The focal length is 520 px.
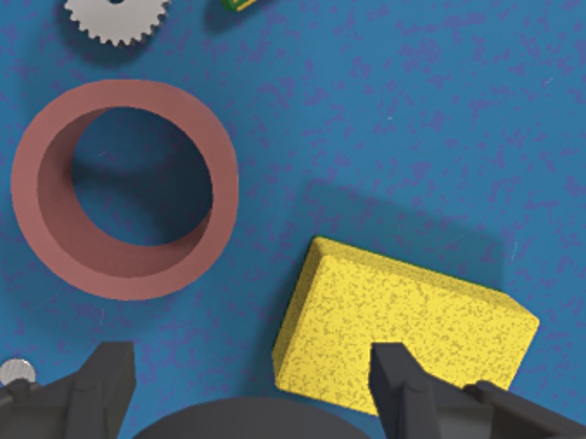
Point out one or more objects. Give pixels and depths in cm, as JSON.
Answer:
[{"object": "sponge", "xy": [391, 306], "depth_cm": 25.8}, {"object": "coin", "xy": [16, 370], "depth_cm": 28.6}]

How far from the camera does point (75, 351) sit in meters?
0.289

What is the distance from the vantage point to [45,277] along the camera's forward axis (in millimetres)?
277

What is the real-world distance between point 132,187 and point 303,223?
93 millimetres

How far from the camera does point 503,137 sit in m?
0.283

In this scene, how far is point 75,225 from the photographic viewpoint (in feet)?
0.824

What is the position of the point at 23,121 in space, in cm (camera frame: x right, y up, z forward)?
(-13.6, 4.9, 25.5)

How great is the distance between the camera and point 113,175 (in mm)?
267

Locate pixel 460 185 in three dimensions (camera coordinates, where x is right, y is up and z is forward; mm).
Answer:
(89, 18, 287)

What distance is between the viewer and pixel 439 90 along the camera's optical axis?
0.273m

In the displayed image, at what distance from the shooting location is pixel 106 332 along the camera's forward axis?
28.8 cm

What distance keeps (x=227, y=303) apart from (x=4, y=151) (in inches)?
5.57

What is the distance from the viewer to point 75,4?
23.3 cm
